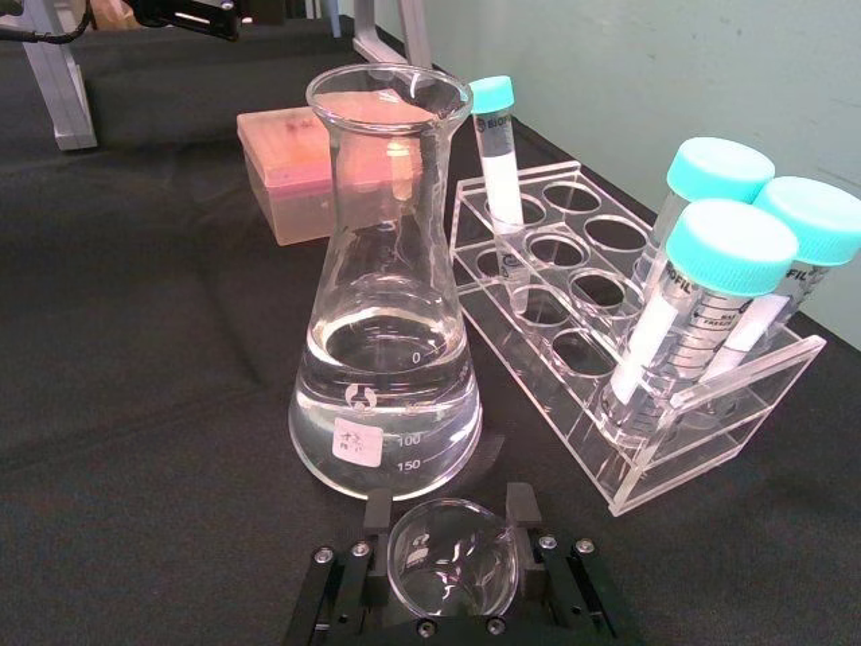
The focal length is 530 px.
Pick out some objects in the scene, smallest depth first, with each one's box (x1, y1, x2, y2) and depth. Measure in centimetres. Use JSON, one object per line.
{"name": "cyan-capped centrifuge tube", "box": [600, 199, 798, 448], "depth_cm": 14.8}
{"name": "cyan-capped centrifuge tube", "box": [702, 176, 861, 381], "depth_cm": 16.0}
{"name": "glass conical flask", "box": [289, 63, 482, 499], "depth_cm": 18.5}
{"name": "cyan-capped centrifuge tube", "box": [632, 137, 775, 301], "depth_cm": 18.5}
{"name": "cyan-capped centrifuge tube", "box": [470, 75, 529, 314], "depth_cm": 22.7}
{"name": "pink-lidded plastic box", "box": [237, 108, 334, 245], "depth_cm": 32.1}

